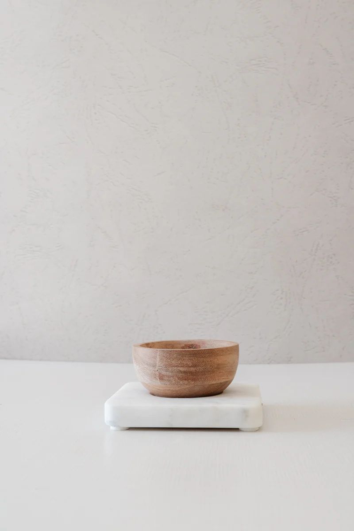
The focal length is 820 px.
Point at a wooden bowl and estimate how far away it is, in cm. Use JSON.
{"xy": [186, 367], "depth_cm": 94.3}
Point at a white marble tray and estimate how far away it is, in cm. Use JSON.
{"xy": [185, 409], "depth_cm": 92.9}
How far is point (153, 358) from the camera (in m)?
0.951
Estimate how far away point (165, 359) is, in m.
0.944
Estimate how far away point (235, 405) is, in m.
0.926
